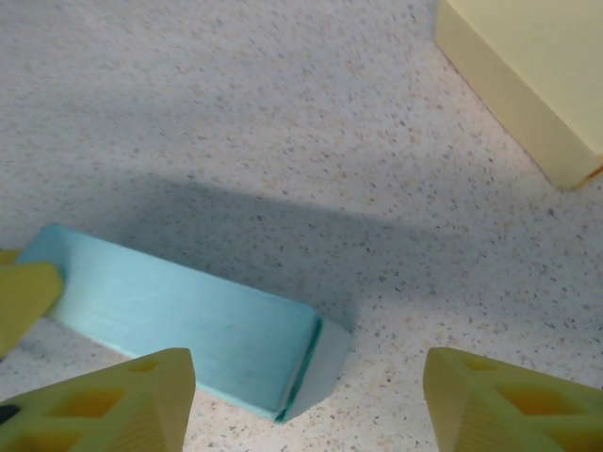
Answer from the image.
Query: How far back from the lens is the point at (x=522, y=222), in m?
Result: 0.227 m
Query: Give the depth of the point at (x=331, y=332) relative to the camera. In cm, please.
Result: 16.1 cm
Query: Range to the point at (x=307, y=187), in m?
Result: 0.269 m
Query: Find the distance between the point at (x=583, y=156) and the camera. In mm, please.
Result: 197 mm
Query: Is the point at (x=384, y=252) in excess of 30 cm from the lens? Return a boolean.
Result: False
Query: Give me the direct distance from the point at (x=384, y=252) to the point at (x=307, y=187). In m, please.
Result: 0.073 m
